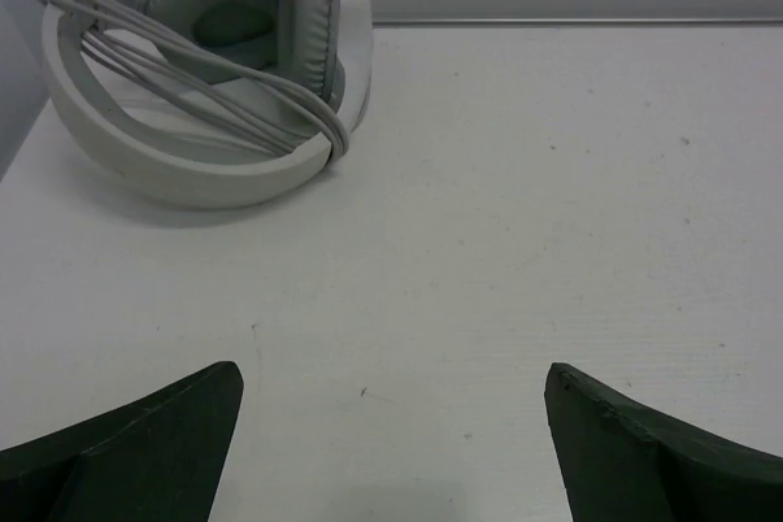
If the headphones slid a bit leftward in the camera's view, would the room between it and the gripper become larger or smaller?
larger
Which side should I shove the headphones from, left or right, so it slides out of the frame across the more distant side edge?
left
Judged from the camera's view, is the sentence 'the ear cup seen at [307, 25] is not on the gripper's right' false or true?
true
